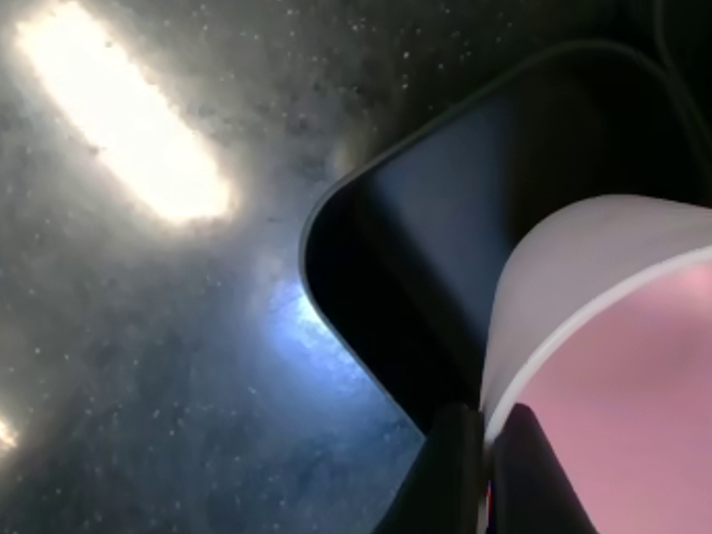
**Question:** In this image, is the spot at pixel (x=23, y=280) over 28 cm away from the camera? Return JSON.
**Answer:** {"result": false}

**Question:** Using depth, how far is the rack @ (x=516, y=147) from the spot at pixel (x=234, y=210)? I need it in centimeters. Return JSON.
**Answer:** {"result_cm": 7.9}

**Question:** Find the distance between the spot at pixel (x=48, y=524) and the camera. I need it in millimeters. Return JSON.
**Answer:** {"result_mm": 222}

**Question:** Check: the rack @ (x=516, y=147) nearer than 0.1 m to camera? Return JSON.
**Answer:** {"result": false}

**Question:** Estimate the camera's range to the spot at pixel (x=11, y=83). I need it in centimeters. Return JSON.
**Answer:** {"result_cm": 17.8}

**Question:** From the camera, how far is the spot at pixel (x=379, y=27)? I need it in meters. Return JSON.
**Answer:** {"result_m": 0.172}

